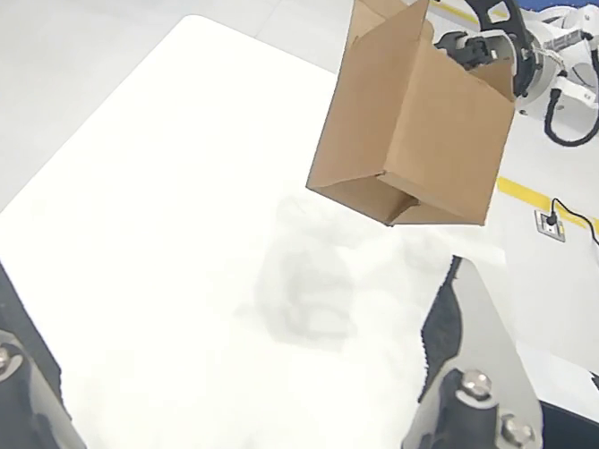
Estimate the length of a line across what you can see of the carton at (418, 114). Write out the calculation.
Physical size ≈ 10.8 cm
Edge pixels: (334, 92), (507, 137)
Size in the image = √((507 − 334)² + (137 − 92)²) = 179 px
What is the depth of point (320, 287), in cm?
48.4
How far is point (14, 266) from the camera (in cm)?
40.4
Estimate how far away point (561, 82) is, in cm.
33.5
